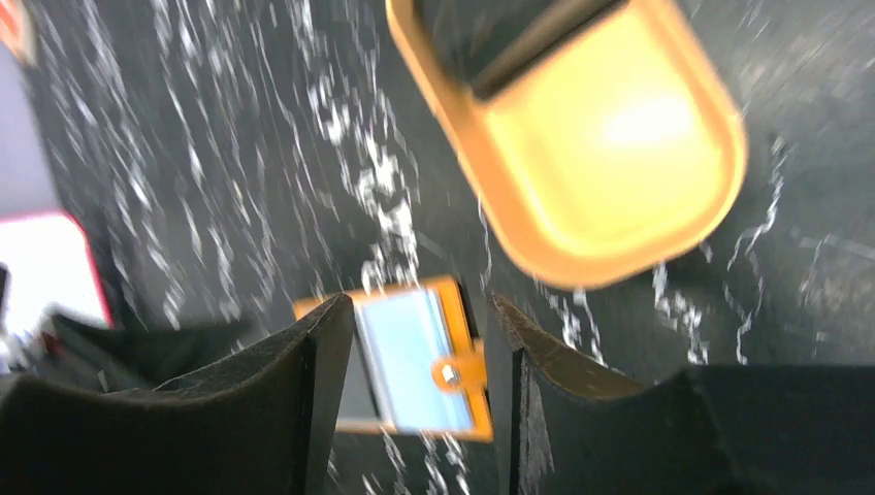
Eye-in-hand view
(1) Approach-axis distance from fingertips to the tan oval tray at pixel x=603, y=146, please.
Options: 10 cm | 3 cm | 6 cm
Solution: 10 cm
(2) Is the gripper pointing at the tan oval tray at pixel x=603, y=146 tightly enough, meaning within 4 cm?
Options: Yes | No
Solution: No
